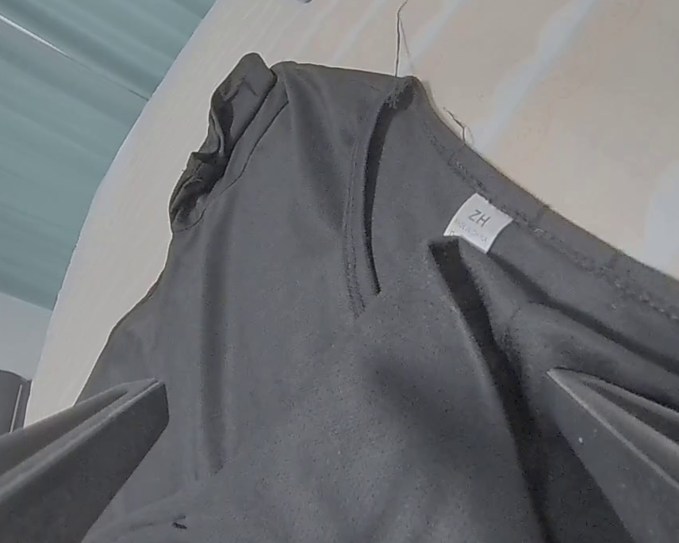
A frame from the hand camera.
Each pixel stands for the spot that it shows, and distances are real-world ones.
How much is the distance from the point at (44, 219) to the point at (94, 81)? About 85.6 centimeters
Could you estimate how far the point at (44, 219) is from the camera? About 183.3 centimeters
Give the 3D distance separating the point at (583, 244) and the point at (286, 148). About 19.8 centimeters
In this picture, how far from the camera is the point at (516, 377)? About 10.4 centimeters
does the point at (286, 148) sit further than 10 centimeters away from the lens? Yes
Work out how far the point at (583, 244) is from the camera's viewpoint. About 10.5 centimeters
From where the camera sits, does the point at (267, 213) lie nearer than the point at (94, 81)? Yes
